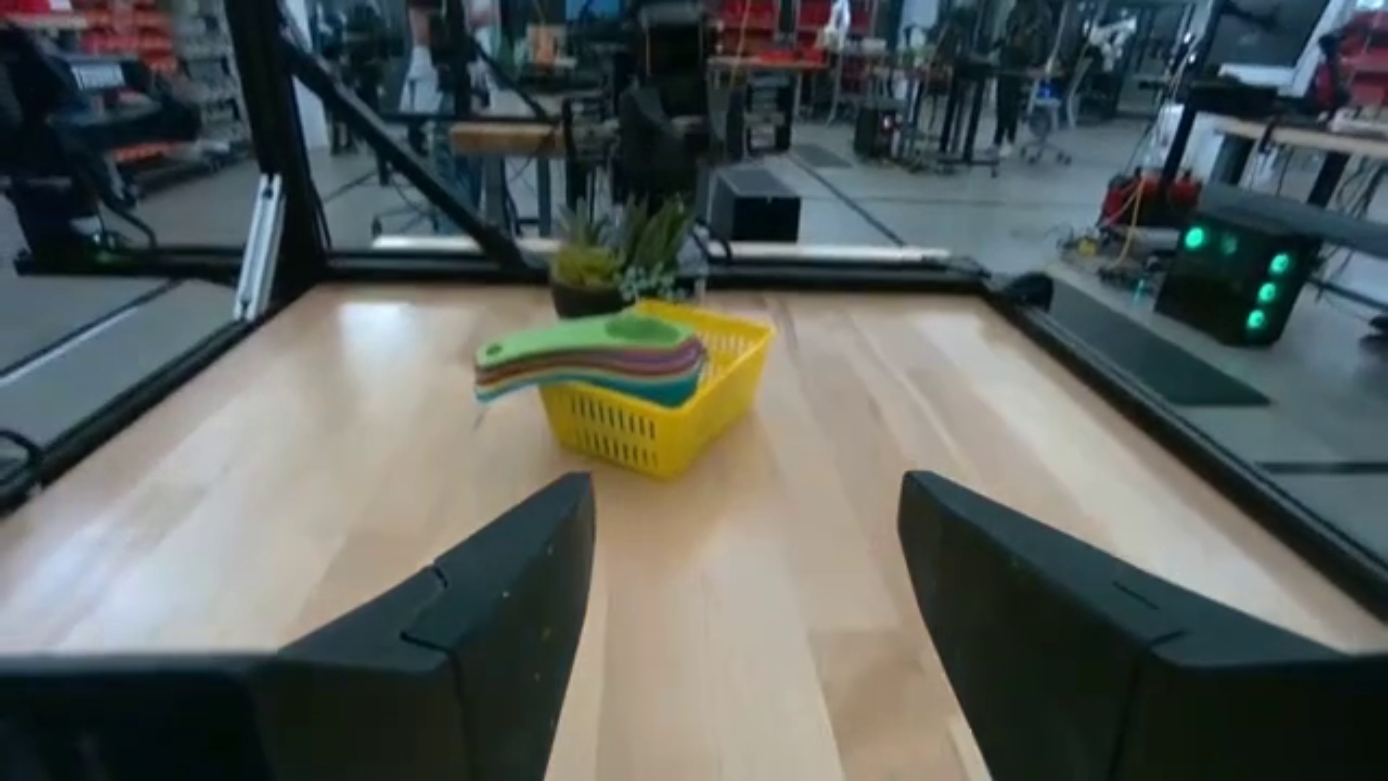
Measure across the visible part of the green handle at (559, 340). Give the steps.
Real size ≈ 13.1 cm
Endpoints: (478, 350), (685, 326)
Size in pixels = √((685 − 478)² + (350 − 326)²) = 208 px
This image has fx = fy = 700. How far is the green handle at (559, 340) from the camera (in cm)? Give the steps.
Depth = focal length × real size / size in pixels = 700 × 13.1 / 208 = 44.1 cm
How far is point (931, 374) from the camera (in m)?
0.584
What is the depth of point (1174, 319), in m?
3.138
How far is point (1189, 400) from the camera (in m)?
2.359
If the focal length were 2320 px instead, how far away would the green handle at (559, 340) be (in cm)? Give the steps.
Depth = focal length × real size / size in pixels = 2320 × 13.1 / 208 = 146.1 cm
